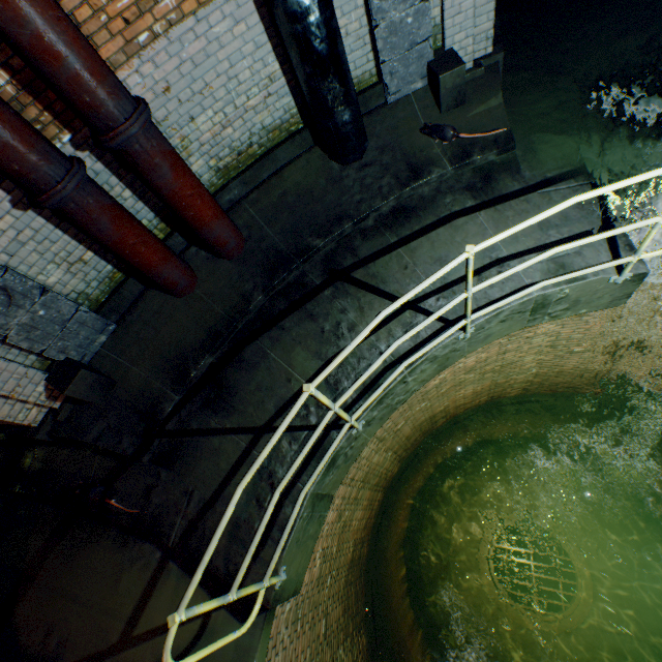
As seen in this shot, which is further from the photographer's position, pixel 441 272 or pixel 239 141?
pixel 239 141

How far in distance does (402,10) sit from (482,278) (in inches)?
125

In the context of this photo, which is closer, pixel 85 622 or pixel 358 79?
pixel 85 622

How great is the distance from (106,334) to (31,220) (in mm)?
1463

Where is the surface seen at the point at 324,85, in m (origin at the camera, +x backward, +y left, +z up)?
(-3.72, 0.08, 2.76)

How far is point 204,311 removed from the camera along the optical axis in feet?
14.3

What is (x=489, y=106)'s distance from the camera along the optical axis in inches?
167

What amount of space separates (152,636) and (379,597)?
238 inches

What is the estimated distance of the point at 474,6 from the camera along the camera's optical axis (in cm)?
389

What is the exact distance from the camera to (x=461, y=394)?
639cm

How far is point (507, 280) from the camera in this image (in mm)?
3328

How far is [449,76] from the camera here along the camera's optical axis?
158 inches

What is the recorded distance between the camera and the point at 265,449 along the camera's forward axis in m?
2.07

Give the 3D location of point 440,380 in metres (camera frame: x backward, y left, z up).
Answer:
(-5.18, -1.71, -0.77)

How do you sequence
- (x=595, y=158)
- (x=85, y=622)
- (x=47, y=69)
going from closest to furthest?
(x=47, y=69)
(x=85, y=622)
(x=595, y=158)

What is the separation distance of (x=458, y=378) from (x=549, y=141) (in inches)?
137

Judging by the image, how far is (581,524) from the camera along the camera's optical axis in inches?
420

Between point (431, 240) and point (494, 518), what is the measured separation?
11.7 m

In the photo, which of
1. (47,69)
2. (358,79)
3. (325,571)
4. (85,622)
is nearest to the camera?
(47,69)

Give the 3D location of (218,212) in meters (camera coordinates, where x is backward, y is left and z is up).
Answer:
(-4.09, 1.39, 1.46)

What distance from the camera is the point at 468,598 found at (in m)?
10.8

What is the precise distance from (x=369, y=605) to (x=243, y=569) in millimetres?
6432

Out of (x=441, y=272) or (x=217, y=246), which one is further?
(x=217, y=246)
